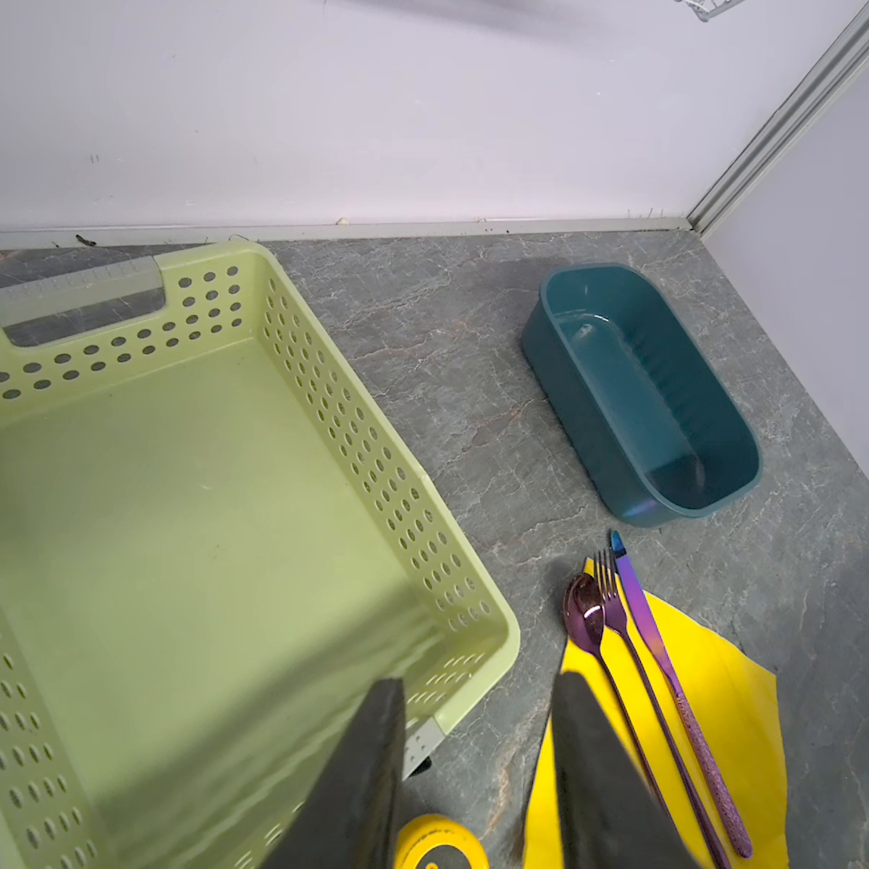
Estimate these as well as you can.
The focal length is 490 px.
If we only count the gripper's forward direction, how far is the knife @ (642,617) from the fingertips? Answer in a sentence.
Along the tool axis, the knife @ (642,617) sits beyond the tool tip by 22.8 centimeters.
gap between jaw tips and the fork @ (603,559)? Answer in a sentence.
Measured from the fingertips, the fork @ (603,559) is 34.4 centimeters away.
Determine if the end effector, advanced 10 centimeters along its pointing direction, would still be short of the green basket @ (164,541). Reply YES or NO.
YES
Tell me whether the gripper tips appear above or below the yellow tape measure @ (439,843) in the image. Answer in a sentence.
In the image, the gripper tips are above the yellow tape measure @ (439,843).
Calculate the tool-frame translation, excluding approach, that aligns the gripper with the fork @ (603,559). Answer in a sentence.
Aligning the claw with the fork @ (603,559) in the gripper's frame takes 11.7 centimeters right and 19.0 centimeters down.
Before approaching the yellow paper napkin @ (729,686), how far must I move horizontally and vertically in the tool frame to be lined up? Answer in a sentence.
In gripper coordinates, pointing the fingers straight at the yellow paper napkin @ (729,686) calls for a shift of 21.7 centimeters right and 27.0 centimeters down.
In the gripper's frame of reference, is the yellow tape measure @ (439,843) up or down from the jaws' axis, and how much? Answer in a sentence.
Viewed through the wrist-mounted camera, the yellow tape measure @ (439,843) is displaced vertically from the gripper's boresight by 21.3 centimeters down.
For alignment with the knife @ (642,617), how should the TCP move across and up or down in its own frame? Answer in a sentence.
The sideways and vertical offset from the gripper's axis to the knife @ (642,617) is 14.3 centimeters right and 21.8 centimeters down.
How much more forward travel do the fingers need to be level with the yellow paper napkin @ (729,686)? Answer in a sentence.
For the fingertips to be even with the yellow paper napkin @ (729,686), the arm must advance 20.7 centimeters.
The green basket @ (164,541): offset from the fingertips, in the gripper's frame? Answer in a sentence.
The TCP reaches the green basket @ (164,541) after a tool-frame translation of 18.3 centimeters left, 10.2 centimeters down and 17.7 centimeters forward.
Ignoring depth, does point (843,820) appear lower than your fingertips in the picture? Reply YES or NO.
YES.
